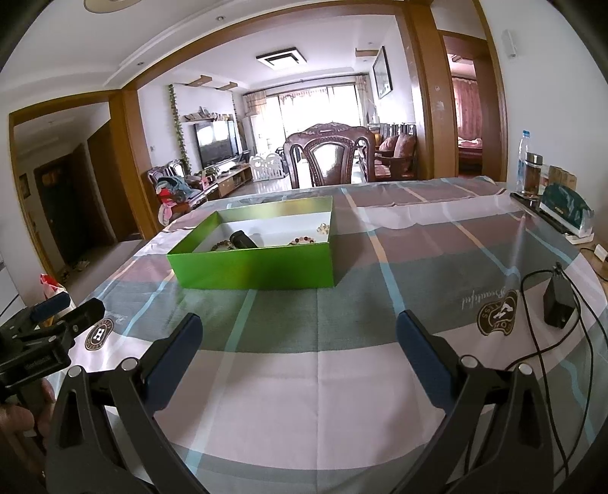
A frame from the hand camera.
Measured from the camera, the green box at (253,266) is 332 millimeters away.
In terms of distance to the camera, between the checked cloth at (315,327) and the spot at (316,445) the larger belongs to the checked cloth at (315,327).
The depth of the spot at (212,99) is 4135 millimeters.
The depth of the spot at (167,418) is 168 millimeters.
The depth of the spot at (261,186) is 4566 millimeters.
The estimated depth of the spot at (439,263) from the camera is 331 millimeters.
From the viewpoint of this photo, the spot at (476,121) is 3284 millimeters away.
